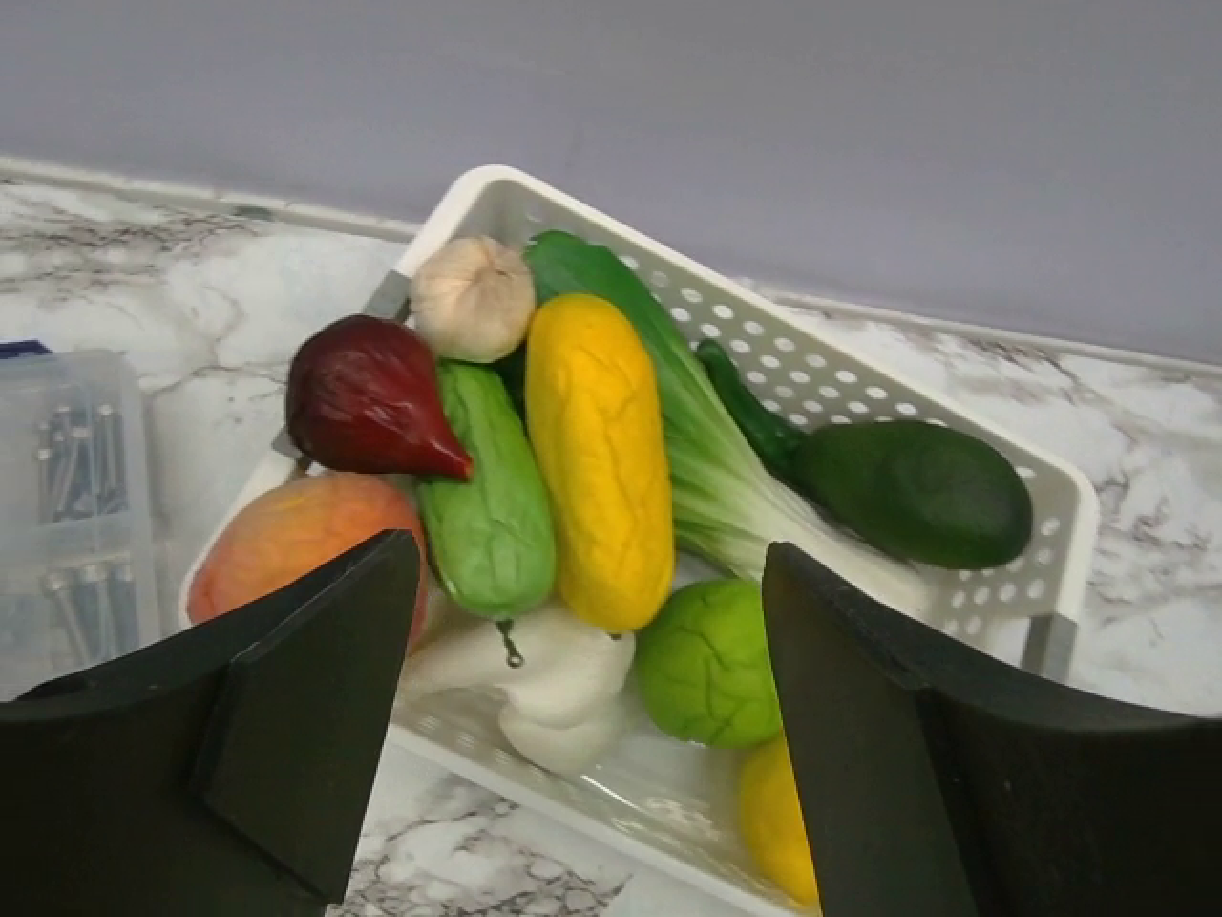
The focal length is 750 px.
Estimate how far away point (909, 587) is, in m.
0.311
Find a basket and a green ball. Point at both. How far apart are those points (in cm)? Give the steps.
Basket: at (655, 801), depth ≈ 31.5 cm
Green ball: at (701, 667), depth ≈ 27.6 cm
Offset across the image ≈ 6.9 cm
Depth offset = 31.5 - 27.6 = 3.9 cm
Straight-line distance = √(offset across the image² + depth offset²) = √(6.9² + 3.9²) = 7.9 cm
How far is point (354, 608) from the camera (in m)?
0.115
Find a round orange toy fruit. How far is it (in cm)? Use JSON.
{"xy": [308, 520], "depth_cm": 20.9}
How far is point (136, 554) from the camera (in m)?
0.300
